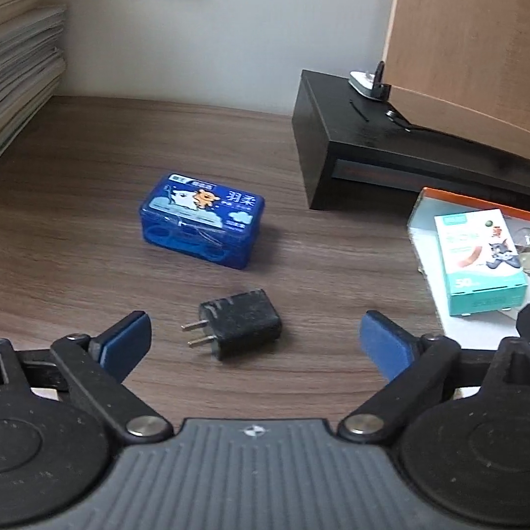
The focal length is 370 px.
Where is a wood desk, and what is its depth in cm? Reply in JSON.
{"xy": [60, 240], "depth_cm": 27.0}
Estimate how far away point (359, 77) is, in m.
0.401
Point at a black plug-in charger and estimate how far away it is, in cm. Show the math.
Location: (240, 323)
Edges: (223, 297), (241, 353)
Size in pixels = sqrt((241 - 223)**2 + (353 - 297)**2) = 59 px
True size ~ 3.8 cm
Depth = focal length * true size / size in pixels = 370 * 3.8 / 59 = 23.8 cm
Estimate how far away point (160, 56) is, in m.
0.445
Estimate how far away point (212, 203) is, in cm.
28.3
